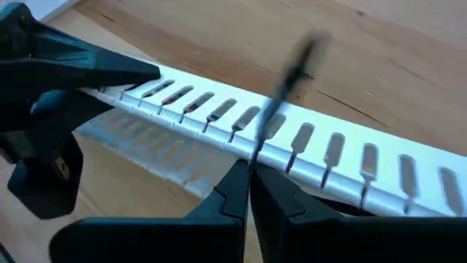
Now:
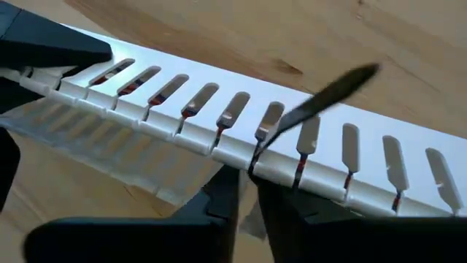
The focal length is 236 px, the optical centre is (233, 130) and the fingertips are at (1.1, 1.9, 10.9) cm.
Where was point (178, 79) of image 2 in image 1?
[206, 95]
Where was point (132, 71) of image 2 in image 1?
[173, 89]
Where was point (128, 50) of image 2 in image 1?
[171, 73]
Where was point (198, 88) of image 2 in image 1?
[221, 101]
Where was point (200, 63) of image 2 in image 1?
[223, 84]
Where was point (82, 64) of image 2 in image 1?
[139, 83]
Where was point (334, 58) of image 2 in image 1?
[341, 63]
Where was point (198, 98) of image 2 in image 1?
[220, 109]
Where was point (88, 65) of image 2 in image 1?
[143, 82]
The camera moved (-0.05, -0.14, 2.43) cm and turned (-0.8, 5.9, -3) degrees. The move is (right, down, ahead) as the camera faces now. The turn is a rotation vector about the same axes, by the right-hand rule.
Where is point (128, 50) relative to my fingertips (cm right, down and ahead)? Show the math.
Match in image 1: (171, 73)
Lens distortion: small, but the point shifts too little to triangulate reliably
Depth by eye ≈ 11.6 cm
Right of the camera = (x - centre x) * depth / focal length = (128 - 233) * 11.6 / 236 = -5.2 cm
Down from the camera = (y - centre y) * depth / focal length = (50 - 130) * 11.6 / 236 = -3.9 cm
Offset = (right, down, depth) - fingertips = (-5.2, -3.9, 11.6) - (1.1, 1.9, 10.9) = (-6.3, -5.8, 0.7) cm
Would closing now pinch that exact spot? no
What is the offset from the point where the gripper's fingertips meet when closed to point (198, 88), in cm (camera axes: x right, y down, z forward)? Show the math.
Match in image 1: (221, 101)
Lens distortion: small
Without the rotation = (221, 101) rotated by (0.8, -5.9, 3) degrees = (198, 96)
Shift in y = 96 - 88 = 8 px, too small to triangulate
Depth by eye ≈ 10.0 cm
Right of the camera = (x - centre x) * depth / focal length = (198 - 233) * 10.0 / 236 = -1.5 cm
Down from the camera = (y - centre y) * depth / focal length = (88 - 130) * 10.0 / 236 = -1.8 cm
Offset = (right, down, depth) - fingertips = (-1.5, -1.8, 10.0) - (1.1, 1.9, 10.9) = (-2.6, -3.7, -0.9) cm
Would closing now pinch that exact spot? no
